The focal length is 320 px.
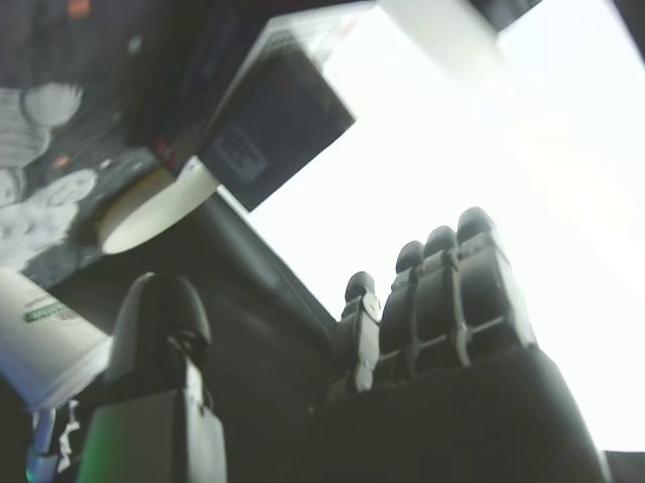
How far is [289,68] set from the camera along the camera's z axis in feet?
0.58

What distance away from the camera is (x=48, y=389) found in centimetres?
22.6

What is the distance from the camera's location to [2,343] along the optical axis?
0.745 feet

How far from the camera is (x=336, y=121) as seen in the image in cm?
18.7
